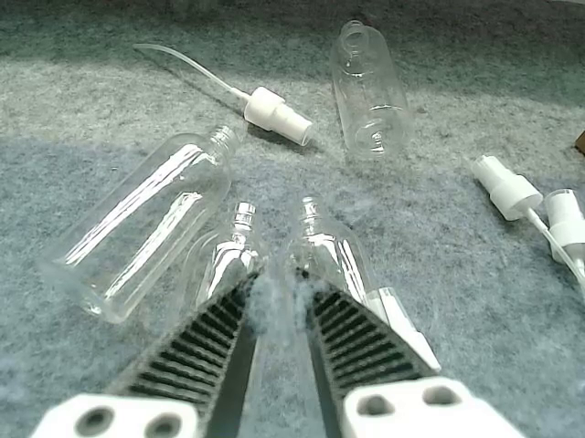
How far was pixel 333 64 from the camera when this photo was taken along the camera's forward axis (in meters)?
0.314

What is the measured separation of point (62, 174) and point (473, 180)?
24.7 cm

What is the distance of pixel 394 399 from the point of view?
2.91 inches

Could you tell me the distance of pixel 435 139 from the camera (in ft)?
0.938

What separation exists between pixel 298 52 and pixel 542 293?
237 mm

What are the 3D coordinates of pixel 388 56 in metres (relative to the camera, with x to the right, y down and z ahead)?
(0.076, -0.129, 0.328)

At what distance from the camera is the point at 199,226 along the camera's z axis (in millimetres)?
209

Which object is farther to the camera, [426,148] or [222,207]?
[426,148]

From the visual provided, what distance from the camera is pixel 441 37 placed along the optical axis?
0.363 metres

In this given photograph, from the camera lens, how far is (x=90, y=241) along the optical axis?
161mm

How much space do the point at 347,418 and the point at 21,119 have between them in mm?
263

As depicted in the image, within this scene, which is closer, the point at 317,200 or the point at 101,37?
the point at 317,200

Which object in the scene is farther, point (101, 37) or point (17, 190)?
point (101, 37)

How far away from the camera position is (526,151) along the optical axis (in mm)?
291

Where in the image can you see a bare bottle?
[329, 256]

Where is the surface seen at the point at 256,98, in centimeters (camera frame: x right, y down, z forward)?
(-2.2, -7.4, 25.3)

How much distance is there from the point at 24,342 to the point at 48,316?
1.4cm

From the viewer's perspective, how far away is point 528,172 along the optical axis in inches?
10.99
